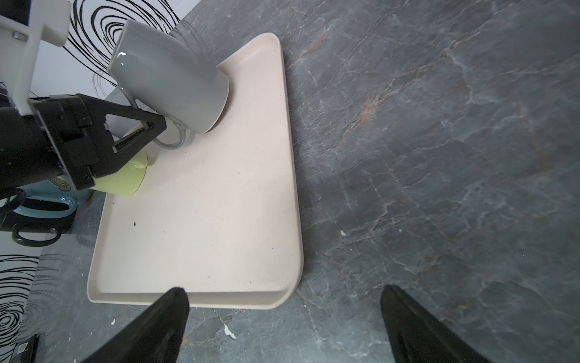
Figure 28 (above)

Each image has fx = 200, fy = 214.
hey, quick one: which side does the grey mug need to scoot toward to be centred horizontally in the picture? right
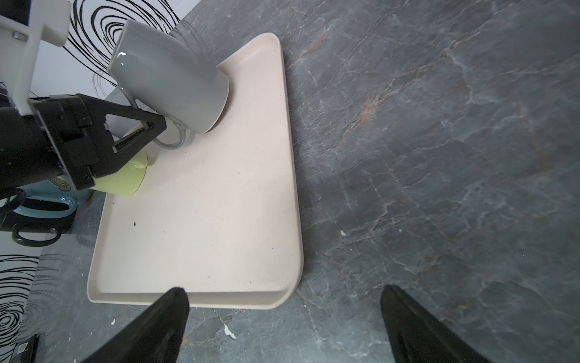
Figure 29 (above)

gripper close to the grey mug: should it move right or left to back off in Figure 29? right
